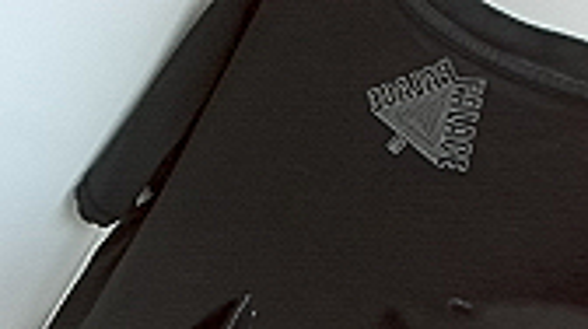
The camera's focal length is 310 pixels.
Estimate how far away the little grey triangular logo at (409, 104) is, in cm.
18.5
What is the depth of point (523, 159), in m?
0.17
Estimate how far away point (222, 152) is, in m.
0.28
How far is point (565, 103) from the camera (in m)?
0.16
